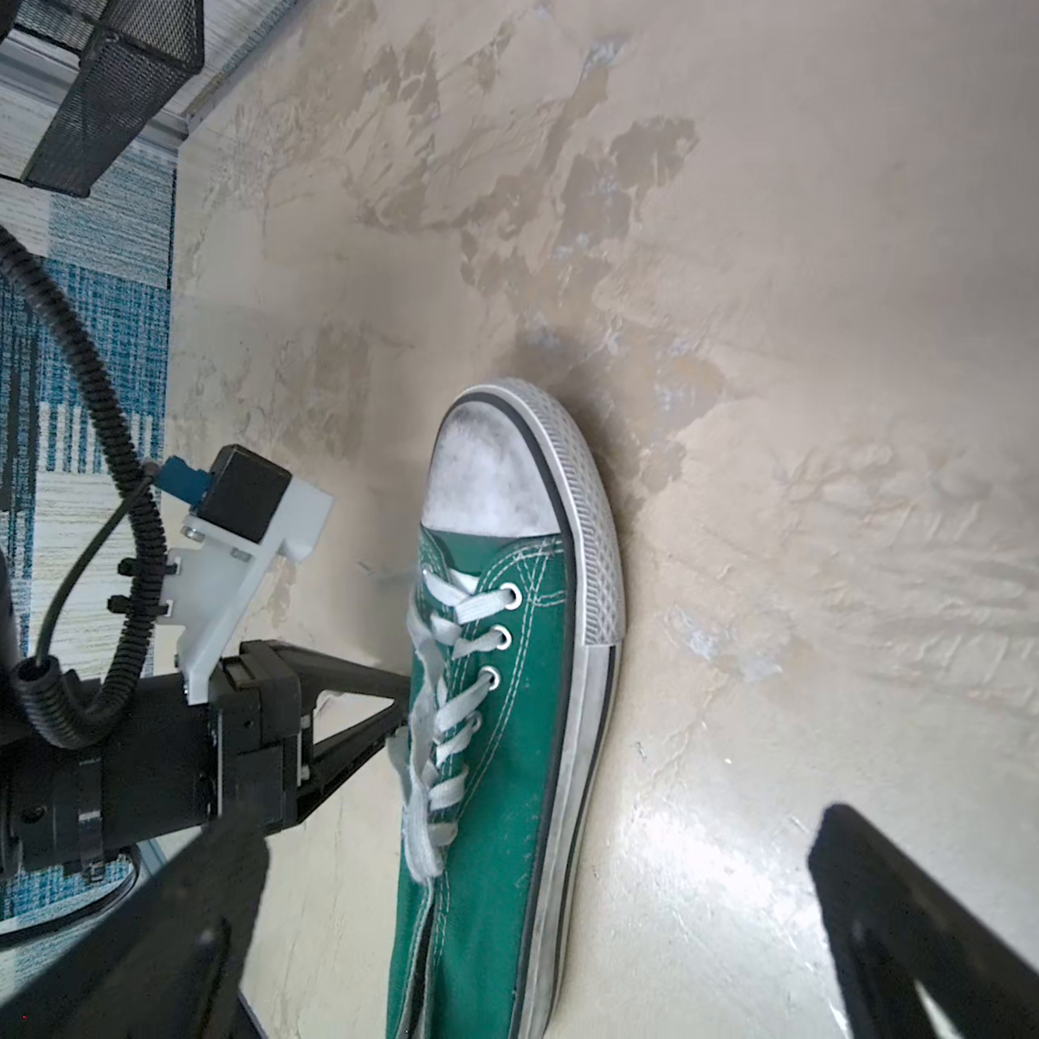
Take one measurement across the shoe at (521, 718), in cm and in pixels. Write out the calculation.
True size ~ 7.5 cm
Edge pixels: (412, 703), (602, 729)
Size in the image = sqrt((602 - 412)**2 + (729 - 703)**2) = 192 px
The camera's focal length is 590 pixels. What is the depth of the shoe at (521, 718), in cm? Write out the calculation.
Distance from the camera = focal length * true size / size in the image = 590 * 7.5 / 192 = 23.0 cm
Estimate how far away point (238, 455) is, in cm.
23.1
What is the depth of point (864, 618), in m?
0.17
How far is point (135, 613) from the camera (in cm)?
22.2
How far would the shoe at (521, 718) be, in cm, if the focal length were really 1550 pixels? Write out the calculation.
Distance from the camera = focal length * true size / size in the image = 1550 * 7.5 / 192 = 60.5 cm
